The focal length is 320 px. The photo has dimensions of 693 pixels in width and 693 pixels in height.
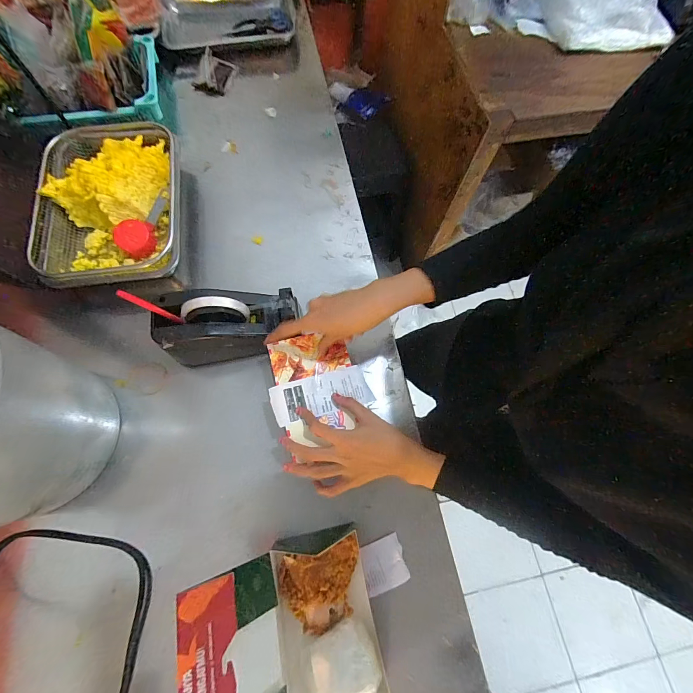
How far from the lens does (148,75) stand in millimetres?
618

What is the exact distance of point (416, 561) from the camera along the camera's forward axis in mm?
452

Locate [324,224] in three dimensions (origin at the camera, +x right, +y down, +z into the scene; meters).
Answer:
(-0.040, -0.223, 0.591)

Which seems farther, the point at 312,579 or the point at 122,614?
the point at 122,614

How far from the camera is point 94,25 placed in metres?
0.554

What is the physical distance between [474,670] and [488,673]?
0.987 metres

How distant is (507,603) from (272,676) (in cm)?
119.3

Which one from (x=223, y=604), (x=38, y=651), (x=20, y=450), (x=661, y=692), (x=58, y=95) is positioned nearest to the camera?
(x=223, y=604)

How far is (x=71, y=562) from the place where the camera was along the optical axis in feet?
1.889

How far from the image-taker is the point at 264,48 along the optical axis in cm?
73.1

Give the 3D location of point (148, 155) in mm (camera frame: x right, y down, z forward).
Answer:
(-336, -324, 547)

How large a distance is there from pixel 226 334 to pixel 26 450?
247 millimetres

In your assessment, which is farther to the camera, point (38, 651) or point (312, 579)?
point (38, 651)

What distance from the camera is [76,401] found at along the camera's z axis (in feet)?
1.382

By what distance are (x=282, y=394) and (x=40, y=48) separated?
2.338 feet

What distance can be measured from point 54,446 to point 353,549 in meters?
0.387

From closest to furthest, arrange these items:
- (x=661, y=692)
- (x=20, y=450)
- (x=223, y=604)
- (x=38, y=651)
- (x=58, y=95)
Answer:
(x=223, y=604)
(x=20, y=450)
(x=38, y=651)
(x=58, y=95)
(x=661, y=692)

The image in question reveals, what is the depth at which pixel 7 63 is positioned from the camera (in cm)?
52.3

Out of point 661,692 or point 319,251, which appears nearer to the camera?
point 319,251

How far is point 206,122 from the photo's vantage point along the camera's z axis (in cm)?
64.4

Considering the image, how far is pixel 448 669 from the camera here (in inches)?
15.29

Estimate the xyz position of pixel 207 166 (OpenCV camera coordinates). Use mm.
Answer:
(-270, -351, 627)

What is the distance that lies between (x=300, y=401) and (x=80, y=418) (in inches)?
11.38
